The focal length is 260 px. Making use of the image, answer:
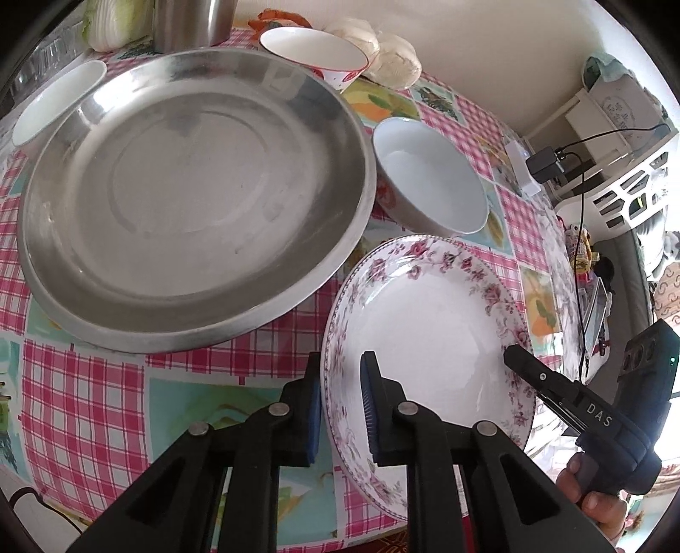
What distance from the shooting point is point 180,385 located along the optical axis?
0.124 m

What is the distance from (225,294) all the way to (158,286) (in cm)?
3.9

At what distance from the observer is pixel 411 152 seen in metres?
0.202

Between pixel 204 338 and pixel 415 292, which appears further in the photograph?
pixel 415 292

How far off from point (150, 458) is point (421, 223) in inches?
8.96

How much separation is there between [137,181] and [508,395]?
0.999 feet

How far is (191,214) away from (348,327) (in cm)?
10.9

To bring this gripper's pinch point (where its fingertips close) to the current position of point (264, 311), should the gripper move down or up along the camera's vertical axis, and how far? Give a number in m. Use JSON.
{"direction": "up", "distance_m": 0.027}

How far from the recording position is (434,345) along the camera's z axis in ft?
0.549

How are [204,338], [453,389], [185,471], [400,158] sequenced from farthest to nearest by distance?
[400,158] > [453,389] > [204,338] > [185,471]

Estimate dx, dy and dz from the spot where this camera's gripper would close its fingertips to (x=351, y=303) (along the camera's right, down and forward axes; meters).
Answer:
(0.007, -0.029, 0.003)

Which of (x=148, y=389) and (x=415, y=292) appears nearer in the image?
(x=148, y=389)

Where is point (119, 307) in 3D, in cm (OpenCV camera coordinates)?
(-10.7, 0.7, 9.3)

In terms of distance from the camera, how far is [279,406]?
7.8 cm

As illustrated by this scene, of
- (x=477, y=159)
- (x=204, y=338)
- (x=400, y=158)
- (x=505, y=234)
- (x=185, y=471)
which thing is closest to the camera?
(x=185, y=471)

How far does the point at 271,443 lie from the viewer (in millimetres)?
63

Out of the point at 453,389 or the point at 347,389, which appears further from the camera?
the point at 453,389

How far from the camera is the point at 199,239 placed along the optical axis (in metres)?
0.127

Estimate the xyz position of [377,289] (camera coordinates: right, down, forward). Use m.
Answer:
(0.023, -0.002, 0.152)

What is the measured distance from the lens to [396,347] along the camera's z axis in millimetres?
154

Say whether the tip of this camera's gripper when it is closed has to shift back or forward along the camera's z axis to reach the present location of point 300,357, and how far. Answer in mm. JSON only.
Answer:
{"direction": "forward", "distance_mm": 26}

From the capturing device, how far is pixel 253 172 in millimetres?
149

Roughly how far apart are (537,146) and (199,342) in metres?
0.894

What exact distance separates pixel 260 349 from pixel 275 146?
0.449 feet

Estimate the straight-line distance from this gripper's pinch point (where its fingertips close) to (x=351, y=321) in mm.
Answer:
21

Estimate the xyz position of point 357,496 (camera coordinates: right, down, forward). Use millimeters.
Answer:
(13, 138, 137)

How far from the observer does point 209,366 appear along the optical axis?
135 millimetres
